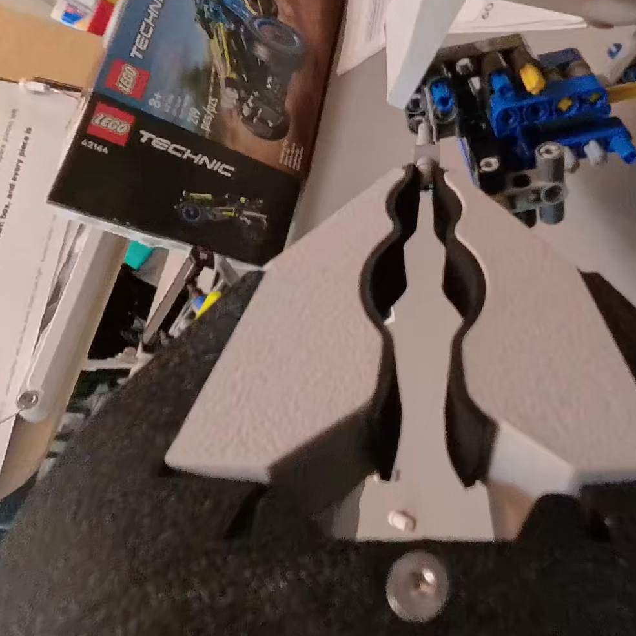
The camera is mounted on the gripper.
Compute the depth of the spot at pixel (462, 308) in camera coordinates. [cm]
10.4 cm
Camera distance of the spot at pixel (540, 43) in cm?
20.6 cm
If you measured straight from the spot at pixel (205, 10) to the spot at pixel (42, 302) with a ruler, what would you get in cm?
22.7 cm
